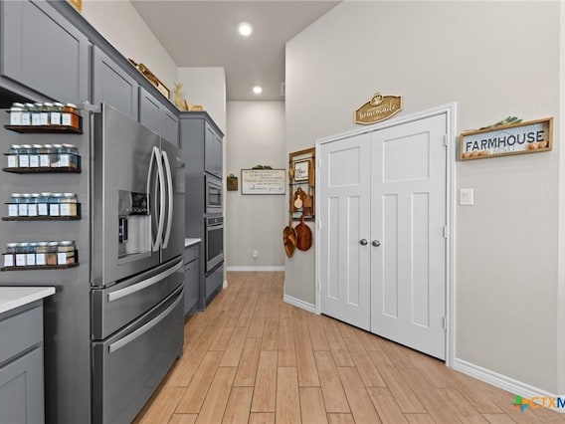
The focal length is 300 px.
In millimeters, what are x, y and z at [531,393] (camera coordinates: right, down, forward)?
(1598, 1164, 1943)

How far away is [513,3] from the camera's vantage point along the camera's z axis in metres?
2.01

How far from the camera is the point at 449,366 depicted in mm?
2334

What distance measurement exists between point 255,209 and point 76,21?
14.1 feet

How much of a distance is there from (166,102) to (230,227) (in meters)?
3.02

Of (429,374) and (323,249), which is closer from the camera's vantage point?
(429,374)

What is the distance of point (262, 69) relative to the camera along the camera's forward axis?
467 centimetres

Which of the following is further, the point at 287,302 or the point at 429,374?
the point at 287,302

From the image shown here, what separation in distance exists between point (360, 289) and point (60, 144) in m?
2.72

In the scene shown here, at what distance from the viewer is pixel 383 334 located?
2.84 meters

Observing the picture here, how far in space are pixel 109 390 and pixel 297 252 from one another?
2651 mm

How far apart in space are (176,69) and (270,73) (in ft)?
4.75

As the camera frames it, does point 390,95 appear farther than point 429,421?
Yes

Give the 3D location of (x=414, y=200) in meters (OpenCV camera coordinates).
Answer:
(1.14, -0.10, 2.61)

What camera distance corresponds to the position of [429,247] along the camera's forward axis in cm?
251

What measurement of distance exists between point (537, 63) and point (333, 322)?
2746mm

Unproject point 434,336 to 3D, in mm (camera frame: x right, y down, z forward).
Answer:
(1234, 1016, 2455)

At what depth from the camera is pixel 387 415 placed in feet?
5.86

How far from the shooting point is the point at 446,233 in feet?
7.79

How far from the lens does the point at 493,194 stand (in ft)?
6.96

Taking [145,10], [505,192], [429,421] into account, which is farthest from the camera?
[145,10]

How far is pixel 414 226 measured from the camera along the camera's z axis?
262cm

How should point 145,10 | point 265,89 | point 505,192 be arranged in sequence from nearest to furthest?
1. point 505,192
2. point 145,10
3. point 265,89
